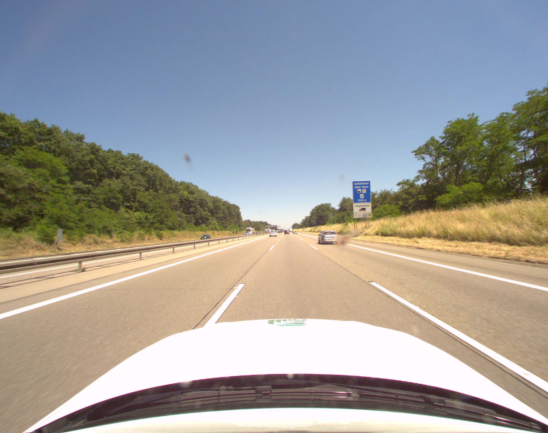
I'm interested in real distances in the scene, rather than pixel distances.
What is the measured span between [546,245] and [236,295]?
14.0 m

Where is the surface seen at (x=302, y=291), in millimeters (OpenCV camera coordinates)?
(713, 1847, 5861)

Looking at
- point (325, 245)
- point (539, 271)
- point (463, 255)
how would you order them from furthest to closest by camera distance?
point (325, 245) → point (463, 255) → point (539, 271)

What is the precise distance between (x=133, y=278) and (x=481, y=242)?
1820cm

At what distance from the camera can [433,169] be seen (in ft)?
148

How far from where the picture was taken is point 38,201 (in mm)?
40325

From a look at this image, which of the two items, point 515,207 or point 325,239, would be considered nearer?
point 515,207

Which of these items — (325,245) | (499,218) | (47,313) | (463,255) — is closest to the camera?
(47,313)

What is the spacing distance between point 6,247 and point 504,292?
3865 cm

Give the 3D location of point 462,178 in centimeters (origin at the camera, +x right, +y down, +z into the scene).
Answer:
(3330, -655, 4105)

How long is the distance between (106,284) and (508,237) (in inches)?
729

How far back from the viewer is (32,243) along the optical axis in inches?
1119

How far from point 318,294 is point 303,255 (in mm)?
8951

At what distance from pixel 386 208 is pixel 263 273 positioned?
5835 cm

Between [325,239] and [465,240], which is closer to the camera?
[465,240]

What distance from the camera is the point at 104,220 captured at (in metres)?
41.4

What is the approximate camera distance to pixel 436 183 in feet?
134

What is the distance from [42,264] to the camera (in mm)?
8069

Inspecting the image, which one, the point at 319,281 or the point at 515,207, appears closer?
the point at 319,281

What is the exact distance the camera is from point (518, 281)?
249 inches

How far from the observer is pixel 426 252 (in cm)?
1436

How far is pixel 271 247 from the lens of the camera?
2117 cm

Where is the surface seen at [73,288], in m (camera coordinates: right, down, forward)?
(-5.46, 1.97, 6.70)
